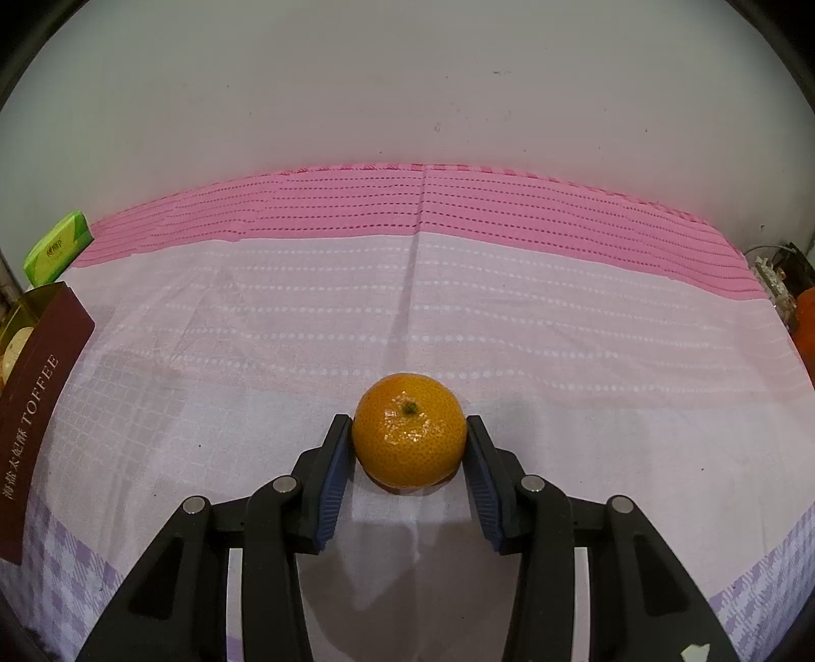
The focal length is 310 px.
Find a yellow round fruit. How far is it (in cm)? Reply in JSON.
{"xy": [408, 431], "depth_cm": 9.2}
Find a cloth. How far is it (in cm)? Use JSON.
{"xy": [618, 348], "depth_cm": 14.6}
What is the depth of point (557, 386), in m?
0.13
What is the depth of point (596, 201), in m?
0.27
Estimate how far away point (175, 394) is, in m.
0.13
